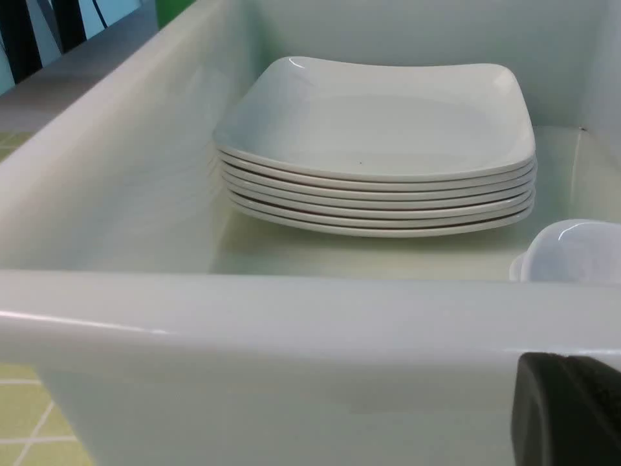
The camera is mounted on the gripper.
### Can you see whether the spot at column 545, row 166 or the spot at column 224, row 105 is farther from the camera?
the spot at column 545, row 166

### Is it the case that the spot at column 63, row 166 lies farther from the camera than the spot at column 446, row 292? Write 1 for yes and 0 for no.
1

### Tell me which of the spot at column 502, row 353 and the spot at column 119, row 185 sits nearer to the lens.
the spot at column 502, row 353

